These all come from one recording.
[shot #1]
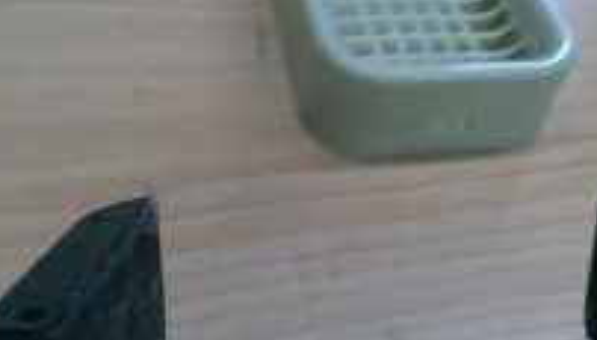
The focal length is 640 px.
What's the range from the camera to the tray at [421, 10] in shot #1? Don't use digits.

Two hundred twenty-nine millimetres.

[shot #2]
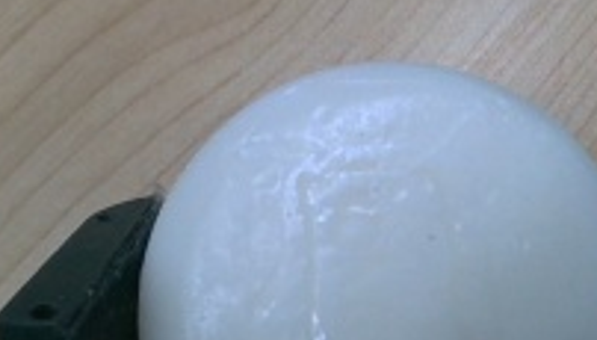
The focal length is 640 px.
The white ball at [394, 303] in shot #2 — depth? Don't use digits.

Seventy millimetres.

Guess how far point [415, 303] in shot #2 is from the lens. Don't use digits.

Seventy millimetres.

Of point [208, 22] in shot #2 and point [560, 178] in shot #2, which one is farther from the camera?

Point [208, 22] in shot #2.

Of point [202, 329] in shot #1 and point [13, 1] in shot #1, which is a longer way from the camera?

Point [13, 1] in shot #1.

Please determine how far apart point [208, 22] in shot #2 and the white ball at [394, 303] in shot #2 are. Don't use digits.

Ninety-nine millimetres.

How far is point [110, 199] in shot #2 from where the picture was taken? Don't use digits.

One hundred forty-one millimetres.

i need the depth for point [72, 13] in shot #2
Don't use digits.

One hundred fifty-five millimetres.

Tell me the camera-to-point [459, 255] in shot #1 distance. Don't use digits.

One hundred eighty-five millimetres.

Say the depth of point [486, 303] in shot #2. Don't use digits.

Seventy millimetres.

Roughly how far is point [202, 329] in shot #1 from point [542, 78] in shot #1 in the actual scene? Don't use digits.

One hundred twenty-five millimetres.

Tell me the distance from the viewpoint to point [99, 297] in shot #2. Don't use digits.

Seventy-two millimetres.

